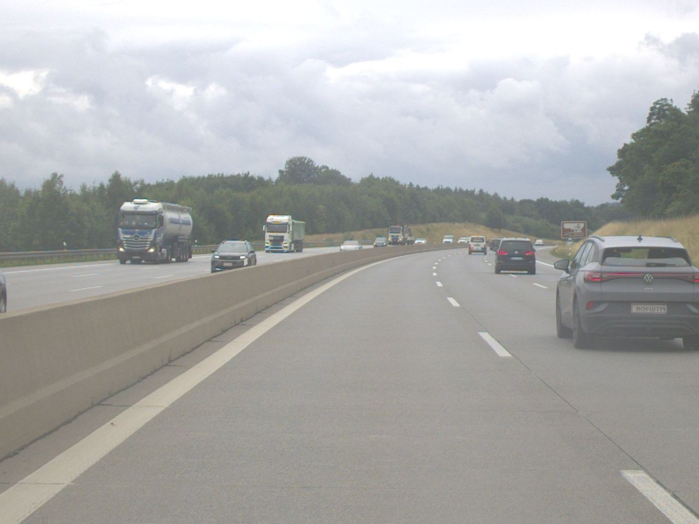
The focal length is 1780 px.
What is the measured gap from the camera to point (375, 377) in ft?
63.7

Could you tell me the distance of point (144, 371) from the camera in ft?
59.1

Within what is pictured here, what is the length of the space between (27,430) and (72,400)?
176 cm

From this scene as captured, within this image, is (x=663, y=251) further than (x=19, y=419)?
Yes

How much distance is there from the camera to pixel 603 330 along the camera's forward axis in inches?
917

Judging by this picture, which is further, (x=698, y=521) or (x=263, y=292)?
(x=263, y=292)

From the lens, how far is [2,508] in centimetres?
992

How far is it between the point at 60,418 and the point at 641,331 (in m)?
10.9

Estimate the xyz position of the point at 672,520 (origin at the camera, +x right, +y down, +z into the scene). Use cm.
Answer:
(178, 142, 979)

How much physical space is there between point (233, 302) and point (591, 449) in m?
15.7

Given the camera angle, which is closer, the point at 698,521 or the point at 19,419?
the point at 698,521

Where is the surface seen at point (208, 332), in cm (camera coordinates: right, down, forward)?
(-190, 95, 2406)

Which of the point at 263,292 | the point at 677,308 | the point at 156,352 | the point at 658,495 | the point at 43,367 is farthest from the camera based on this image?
the point at 263,292

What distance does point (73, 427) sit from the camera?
13971 millimetres

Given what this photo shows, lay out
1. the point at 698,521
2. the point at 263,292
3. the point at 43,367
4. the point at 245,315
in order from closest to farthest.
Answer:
the point at 698,521 < the point at 43,367 < the point at 245,315 < the point at 263,292

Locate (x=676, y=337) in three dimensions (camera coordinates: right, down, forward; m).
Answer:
(4.19, 0.96, 22.72)

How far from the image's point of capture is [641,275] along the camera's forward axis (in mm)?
22756

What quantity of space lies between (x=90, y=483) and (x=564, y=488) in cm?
294

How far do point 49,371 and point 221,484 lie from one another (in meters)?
3.03

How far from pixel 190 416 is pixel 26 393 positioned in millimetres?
2379

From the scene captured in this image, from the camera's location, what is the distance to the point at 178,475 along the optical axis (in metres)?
11.5

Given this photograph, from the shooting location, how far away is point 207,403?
16247 millimetres

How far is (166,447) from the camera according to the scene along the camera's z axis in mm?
12887
